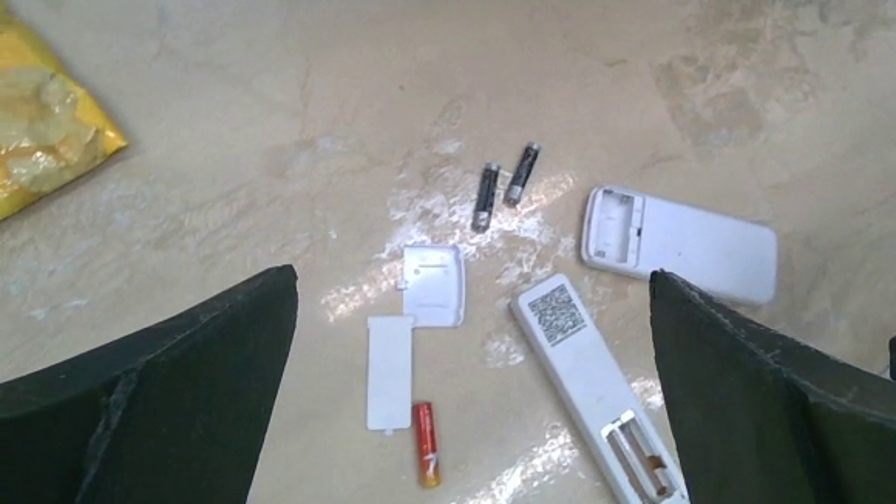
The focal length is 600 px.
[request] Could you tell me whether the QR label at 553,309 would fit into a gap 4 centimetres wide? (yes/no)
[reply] Yes.
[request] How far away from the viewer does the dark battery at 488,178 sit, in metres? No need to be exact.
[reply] Around 0.38 metres.
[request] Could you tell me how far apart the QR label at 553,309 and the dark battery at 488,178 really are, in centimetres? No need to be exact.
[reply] Around 9 centimetres.
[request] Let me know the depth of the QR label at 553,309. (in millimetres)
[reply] Around 350 millimetres.
